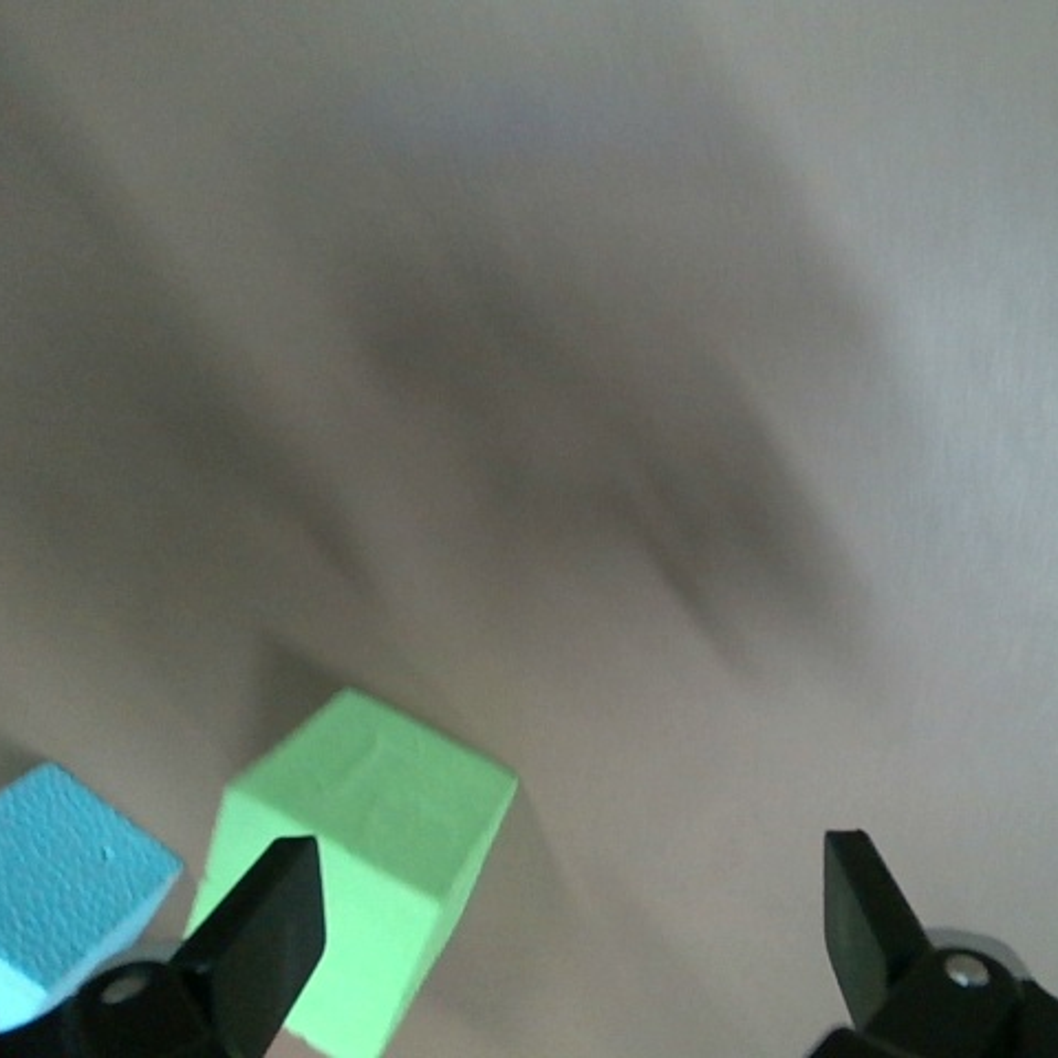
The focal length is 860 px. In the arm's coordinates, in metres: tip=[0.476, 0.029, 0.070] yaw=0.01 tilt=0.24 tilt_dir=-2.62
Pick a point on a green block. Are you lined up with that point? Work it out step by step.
Green block: at (402, 805)
Going straight down, the gripper lands at: (647, 685)
Offset right in the image: about -0.059 m
Offset up in the image: about -0.023 m
Image right, in the arm's axes = (cos(yaw), sin(yaw)) = (cos(0.01), sin(0.01)) = (1.000, 0.010)
Image up, in the arm's axes = (-sin(yaw), cos(yaw)) = (-0.010, 1.000)
Move = offset right * image right + offset up * image up = -0.059 * (1.000, 0.010) + (-0.023) * (-0.010, 1.000) = (-0.059, -0.024) m
New position = tip + move = (0.476, 0.029) + (-0.059, -0.024) = (0.417, 0.005) m
Length of the move = sqrt((-0.059)^2 + (-0.024)^2) = 0.064 m
Lined up (within 0.02 m)? 0.064 >= 0.02, so no
